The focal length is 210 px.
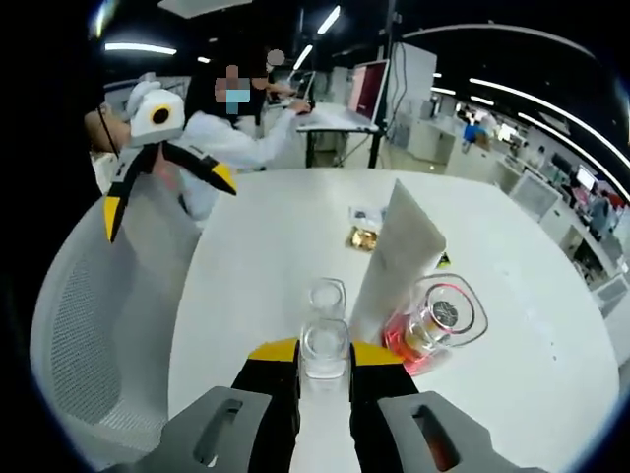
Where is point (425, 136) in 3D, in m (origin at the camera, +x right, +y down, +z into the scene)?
(1.732, -1.924, 3.026)

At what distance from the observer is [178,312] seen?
0.224 m

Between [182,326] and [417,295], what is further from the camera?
[182,326]

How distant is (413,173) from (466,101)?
5197 millimetres

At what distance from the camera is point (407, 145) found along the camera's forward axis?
364.8 cm

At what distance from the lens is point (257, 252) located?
32.5 cm

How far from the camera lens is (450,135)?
273.3 centimetres

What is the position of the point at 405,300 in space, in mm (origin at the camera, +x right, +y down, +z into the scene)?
(43, 30, 107)

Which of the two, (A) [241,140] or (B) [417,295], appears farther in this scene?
(A) [241,140]

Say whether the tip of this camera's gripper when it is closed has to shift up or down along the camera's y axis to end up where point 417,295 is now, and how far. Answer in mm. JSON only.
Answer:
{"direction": "up", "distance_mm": 30}

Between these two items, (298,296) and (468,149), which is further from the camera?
(468,149)

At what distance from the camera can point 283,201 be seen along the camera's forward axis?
44.5 centimetres

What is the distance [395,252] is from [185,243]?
35.6 centimetres

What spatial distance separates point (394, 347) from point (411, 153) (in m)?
3.980

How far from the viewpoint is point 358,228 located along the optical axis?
390 millimetres

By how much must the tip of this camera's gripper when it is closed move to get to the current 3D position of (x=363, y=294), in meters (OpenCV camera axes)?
(0.017, -0.017, 0.031)

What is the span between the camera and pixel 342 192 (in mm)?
494

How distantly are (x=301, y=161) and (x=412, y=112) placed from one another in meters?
3.066

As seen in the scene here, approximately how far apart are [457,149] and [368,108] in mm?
2530

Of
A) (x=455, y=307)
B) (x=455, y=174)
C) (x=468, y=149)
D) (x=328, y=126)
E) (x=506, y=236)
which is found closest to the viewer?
(x=455, y=307)

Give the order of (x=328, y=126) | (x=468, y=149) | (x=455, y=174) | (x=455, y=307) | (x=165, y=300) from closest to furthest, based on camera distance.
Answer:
(x=455, y=307) < (x=165, y=300) < (x=328, y=126) < (x=468, y=149) < (x=455, y=174)

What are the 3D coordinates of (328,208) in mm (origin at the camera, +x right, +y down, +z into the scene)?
(1, -78, 435)

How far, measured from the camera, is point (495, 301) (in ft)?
0.900

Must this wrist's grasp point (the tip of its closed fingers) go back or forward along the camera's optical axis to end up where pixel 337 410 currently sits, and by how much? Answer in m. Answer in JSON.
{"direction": "forward", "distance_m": 0.036}

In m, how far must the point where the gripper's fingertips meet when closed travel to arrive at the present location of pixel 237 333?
0.160

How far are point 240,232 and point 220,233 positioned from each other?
41 mm

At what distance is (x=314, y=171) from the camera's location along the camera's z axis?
1.917ft
